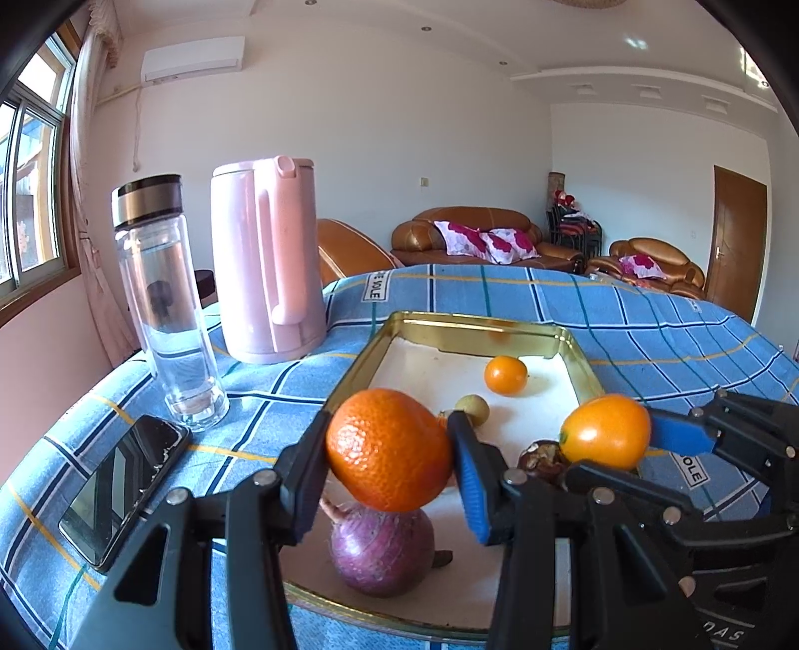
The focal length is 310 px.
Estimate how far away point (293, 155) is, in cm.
197.9
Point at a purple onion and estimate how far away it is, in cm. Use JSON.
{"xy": [382, 547], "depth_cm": 10.1}
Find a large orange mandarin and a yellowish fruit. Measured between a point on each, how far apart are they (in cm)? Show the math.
Large orange mandarin: pixel (384, 465), depth ≈ 8.6 cm
Yellowish fruit: pixel (472, 402), depth ≈ 22.6 cm
Gap in the image plane ≈ 6.6 cm
Depth gap = 22.6 - 8.6 = 14.0 cm
Distance = √(gap in the image plane² + depth gap²) = √(6.6² + 14.0²) = 15.5 cm
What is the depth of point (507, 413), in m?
0.244
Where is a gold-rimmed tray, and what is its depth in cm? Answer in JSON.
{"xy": [470, 323], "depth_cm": 31.9}
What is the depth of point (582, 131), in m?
2.955
